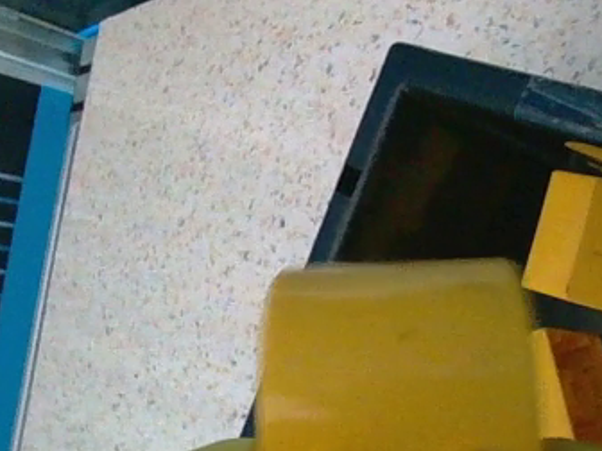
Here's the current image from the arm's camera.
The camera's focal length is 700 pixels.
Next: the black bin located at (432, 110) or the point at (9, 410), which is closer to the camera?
the black bin located at (432, 110)

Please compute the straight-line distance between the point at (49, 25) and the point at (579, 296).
50.3 centimeters

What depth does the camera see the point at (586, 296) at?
16.5 centimeters

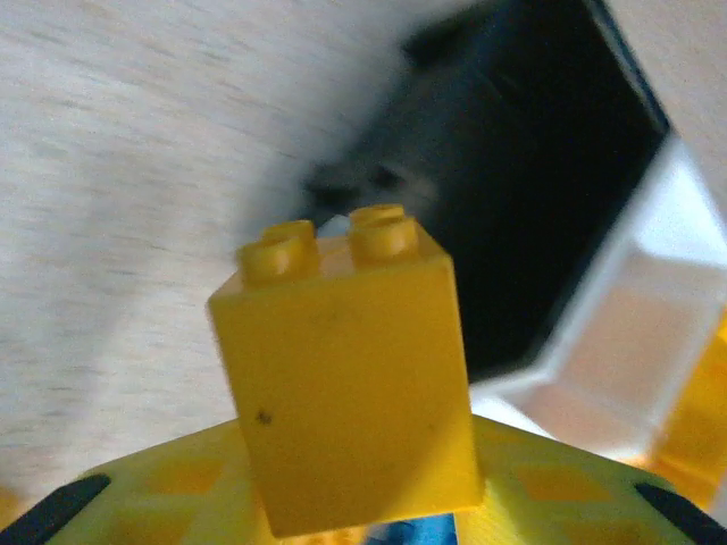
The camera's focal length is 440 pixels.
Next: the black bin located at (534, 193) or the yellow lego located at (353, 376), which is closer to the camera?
the yellow lego

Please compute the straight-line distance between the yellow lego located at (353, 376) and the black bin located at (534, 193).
22.6 centimeters

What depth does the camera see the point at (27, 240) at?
17.3 centimeters

